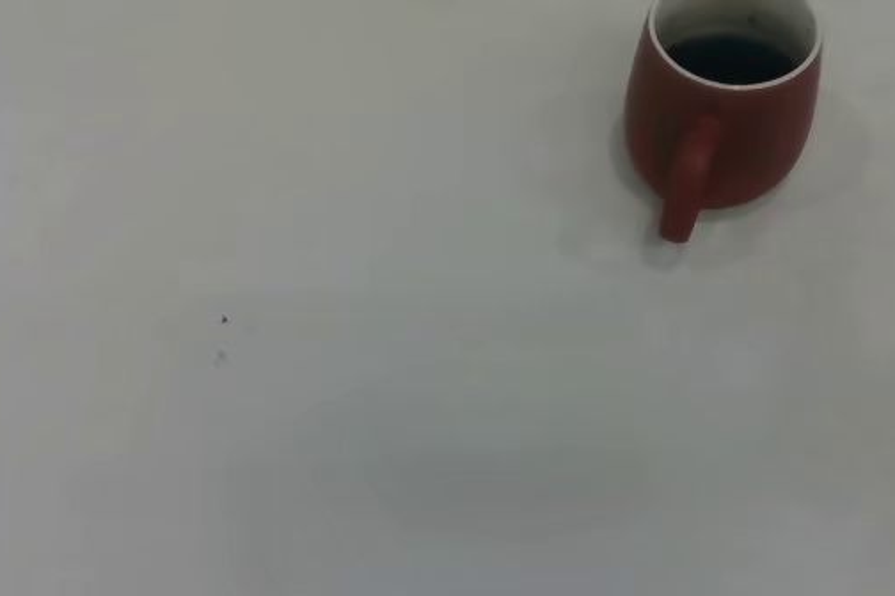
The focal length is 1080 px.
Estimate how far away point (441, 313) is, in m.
0.551
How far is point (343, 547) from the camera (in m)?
0.500
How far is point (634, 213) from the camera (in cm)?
57.6
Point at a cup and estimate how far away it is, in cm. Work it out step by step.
Location: (725, 116)
Opposite edges: (624, 121), (812, 121)
Span in the image = 812 − 624 = 188 px
True span ≈ 9.4 cm
Distance from the camera = focal length × true span ÷ span in the image = 1080 × 9.4 ÷ 188 = 54.0 cm
